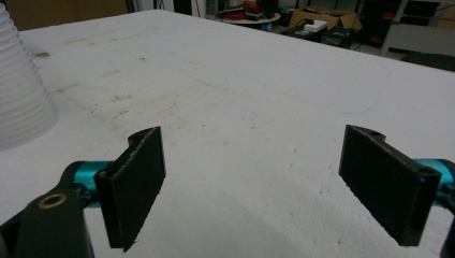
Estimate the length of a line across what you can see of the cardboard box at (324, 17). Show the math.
Physical span ≈ 61.6 cm
Edges: (292, 16), (359, 19)
Span in pixels = √((359 - 292)² + (19 - 16)²) = 67 px
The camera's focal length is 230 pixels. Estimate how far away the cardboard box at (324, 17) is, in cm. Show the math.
Depth = focal length · physical span / span in pixels = 230 · 61.6 / 67 = 211.5 cm
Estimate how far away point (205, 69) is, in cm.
31.4
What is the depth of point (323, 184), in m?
0.161
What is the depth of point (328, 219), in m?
0.140
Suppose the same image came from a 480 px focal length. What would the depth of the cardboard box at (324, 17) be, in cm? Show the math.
Depth = focal length · physical span / span in pixels = 480 · 61.6 / 67 = 441.3 cm
